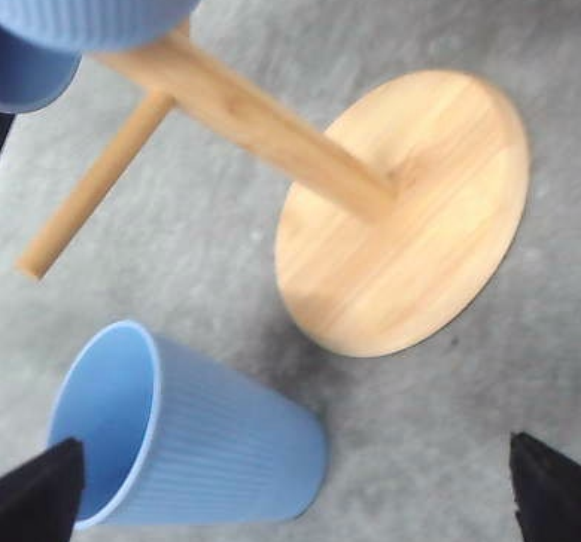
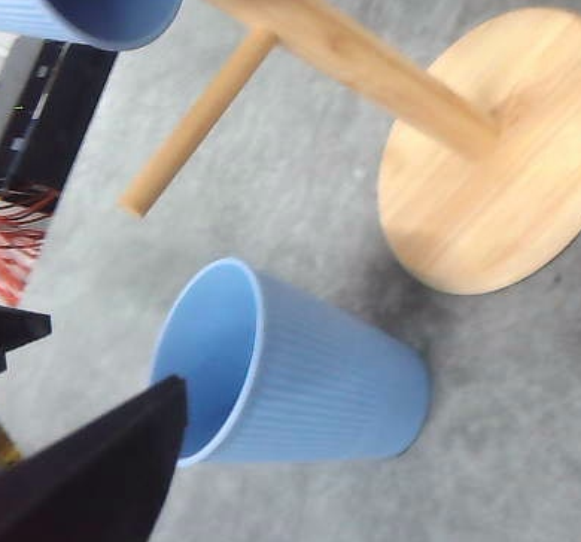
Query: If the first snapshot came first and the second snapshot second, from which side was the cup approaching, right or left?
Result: left
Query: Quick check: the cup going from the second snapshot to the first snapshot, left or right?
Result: left
